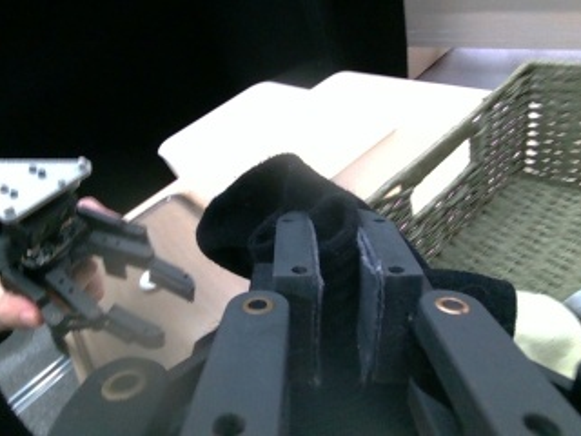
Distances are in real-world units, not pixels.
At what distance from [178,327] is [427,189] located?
0.298m

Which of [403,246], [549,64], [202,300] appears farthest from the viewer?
[202,300]

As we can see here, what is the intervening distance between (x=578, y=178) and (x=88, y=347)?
1.666 ft

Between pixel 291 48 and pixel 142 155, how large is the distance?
2.372 ft

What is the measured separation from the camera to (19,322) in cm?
26.2

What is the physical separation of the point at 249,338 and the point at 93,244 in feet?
0.905

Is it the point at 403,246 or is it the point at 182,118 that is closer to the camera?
the point at 403,246

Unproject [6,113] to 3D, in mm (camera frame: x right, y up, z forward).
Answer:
(-756, 278, 1049)

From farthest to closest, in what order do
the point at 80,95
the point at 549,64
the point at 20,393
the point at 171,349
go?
1. the point at 20,393
2. the point at 80,95
3. the point at 171,349
4. the point at 549,64

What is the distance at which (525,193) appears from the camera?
37.1cm

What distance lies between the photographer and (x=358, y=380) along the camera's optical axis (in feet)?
0.283

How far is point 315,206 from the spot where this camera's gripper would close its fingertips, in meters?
0.010

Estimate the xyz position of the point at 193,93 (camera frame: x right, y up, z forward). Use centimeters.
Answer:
(-33.6, 43.2, 136.7)

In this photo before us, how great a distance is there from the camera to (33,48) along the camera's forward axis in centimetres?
104.3

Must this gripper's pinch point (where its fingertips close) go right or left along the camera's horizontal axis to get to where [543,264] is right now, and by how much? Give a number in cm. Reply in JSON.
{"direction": "right", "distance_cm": 19.3}

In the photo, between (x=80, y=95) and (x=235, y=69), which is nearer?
(x=80, y=95)

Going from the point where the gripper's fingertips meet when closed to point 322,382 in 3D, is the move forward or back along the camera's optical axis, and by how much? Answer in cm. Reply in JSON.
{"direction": "back", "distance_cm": 2.7}

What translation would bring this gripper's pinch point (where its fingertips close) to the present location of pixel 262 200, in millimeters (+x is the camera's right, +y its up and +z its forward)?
(-20, 12, 19)

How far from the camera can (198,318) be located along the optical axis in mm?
394

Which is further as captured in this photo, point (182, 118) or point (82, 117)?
point (182, 118)

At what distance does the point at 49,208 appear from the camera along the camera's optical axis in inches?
10.81

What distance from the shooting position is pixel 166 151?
0.549 metres

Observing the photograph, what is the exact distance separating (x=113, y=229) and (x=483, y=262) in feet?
0.992

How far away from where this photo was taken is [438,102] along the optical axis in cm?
55.2

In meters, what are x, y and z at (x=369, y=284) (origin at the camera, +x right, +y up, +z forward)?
(0.017, -0.014, 0.083)

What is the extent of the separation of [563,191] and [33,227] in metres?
0.436

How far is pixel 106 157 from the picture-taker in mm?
1251
